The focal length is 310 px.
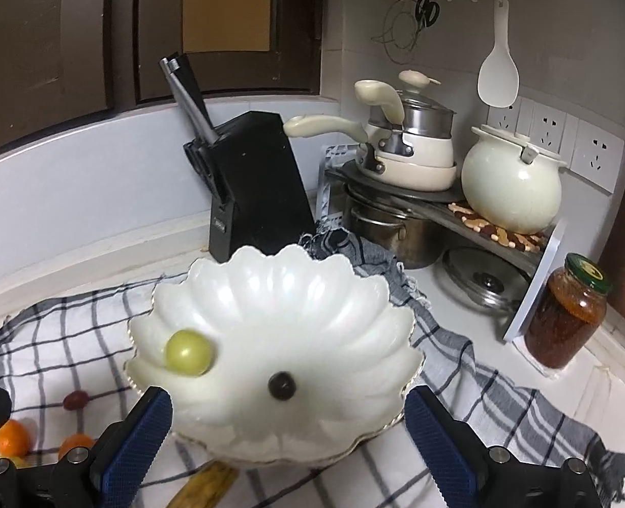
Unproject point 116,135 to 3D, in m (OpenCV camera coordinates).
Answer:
(-0.283, -0.190, 0.379)

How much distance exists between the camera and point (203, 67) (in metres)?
0.47

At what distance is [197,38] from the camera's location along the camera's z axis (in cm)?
43.7

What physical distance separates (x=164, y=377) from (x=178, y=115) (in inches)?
14.97

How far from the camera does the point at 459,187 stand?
49.2 cm

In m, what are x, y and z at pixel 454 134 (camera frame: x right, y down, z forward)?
(0.274, -0.238, 0.534)

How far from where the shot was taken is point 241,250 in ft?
1.30

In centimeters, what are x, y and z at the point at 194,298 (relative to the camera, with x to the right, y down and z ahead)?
(-14.2, 5.1, 35.5)

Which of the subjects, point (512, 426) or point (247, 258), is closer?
point (512, 426)

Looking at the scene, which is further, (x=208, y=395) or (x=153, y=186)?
(x=153, y=186)

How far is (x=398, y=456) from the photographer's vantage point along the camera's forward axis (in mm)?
238

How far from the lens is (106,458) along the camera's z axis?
0.05 metres

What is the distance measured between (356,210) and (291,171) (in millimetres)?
131

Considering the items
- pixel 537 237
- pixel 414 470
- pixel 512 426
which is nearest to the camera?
pixel 414 470

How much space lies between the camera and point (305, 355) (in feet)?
1.10

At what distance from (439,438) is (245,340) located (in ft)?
0.99

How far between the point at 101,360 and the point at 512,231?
0.57 metres

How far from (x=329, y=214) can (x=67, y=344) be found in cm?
49.4

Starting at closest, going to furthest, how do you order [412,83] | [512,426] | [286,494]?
[286,494] < [512,426] < [412,83]

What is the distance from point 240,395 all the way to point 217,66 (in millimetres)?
532

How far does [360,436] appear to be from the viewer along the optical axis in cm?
20.0

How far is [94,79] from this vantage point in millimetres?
328

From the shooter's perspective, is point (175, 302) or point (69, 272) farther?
point (69, 272)
